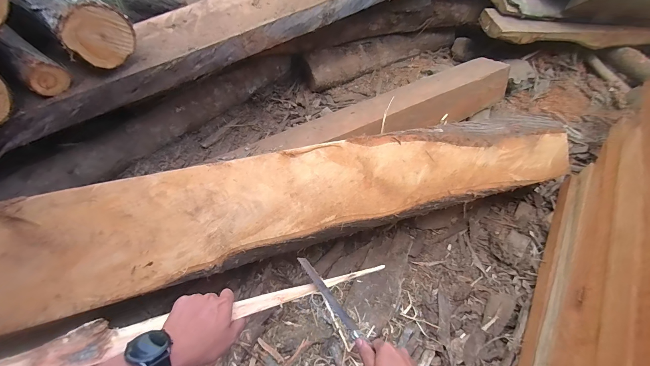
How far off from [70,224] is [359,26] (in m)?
1.486

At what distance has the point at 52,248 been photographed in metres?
0.616

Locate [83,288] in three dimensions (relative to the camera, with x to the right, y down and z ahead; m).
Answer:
(-0.541, 0.237, 0.619)

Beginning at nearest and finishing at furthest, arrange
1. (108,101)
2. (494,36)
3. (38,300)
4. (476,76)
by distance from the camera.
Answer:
(38,300) < (108,101) < (476,76) < (494,36)

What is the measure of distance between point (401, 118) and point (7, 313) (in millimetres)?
1284

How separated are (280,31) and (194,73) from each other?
0.361 metres

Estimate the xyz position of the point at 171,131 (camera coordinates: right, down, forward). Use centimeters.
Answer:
(-69.4, -23.2, 125.2)

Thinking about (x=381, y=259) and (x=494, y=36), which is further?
(x=494, y=36)

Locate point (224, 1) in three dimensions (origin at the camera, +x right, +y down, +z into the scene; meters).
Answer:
(-0.418, -0.755, 1.152)

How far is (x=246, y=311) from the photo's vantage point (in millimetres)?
438

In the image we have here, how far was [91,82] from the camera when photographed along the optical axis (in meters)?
0.904

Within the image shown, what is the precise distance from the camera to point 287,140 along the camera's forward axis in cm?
112.7

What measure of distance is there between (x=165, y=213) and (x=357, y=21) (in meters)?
1.348

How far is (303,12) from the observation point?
3.499 ft

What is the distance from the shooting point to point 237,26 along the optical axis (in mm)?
1028

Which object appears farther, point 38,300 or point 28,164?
point 28,164

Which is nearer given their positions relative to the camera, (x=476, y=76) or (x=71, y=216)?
(x=71, y=216)

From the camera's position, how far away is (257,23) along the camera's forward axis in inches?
40.46

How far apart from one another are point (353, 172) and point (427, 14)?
4.116 feet

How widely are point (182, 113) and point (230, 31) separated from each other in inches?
17.79

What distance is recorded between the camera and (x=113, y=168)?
115.1cm

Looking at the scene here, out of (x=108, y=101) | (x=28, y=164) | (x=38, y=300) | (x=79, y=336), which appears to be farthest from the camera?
(x=28, y=164)

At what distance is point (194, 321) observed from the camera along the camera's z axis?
0.367m
